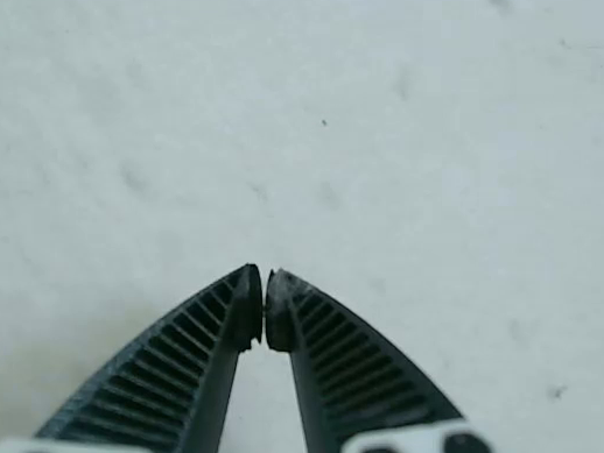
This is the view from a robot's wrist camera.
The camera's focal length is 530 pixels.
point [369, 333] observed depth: 11cm
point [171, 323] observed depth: 11cm
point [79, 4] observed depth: 19cm
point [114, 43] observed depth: 19cm
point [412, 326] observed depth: 18cm
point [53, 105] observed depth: 18cm
